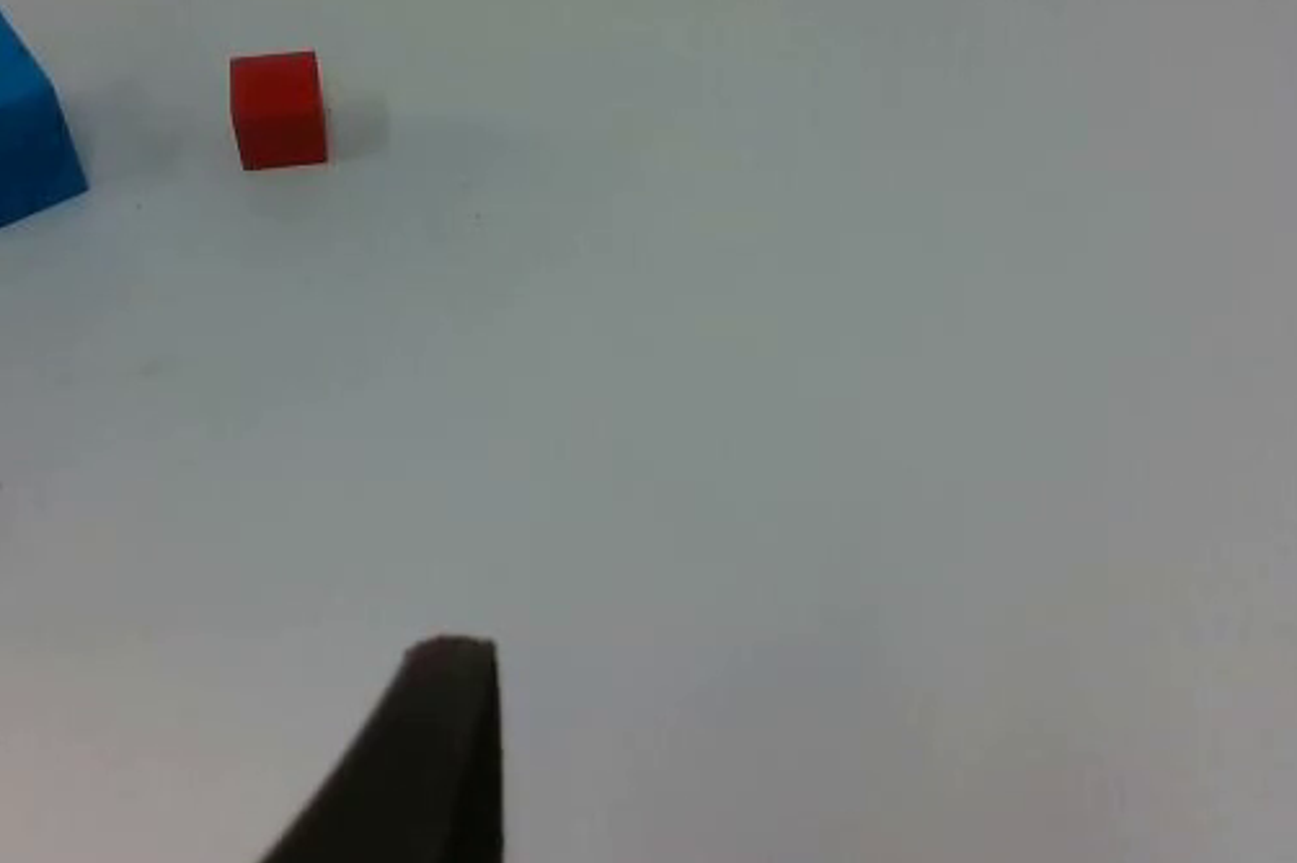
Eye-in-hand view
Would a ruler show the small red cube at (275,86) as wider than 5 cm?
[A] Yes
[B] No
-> [B]
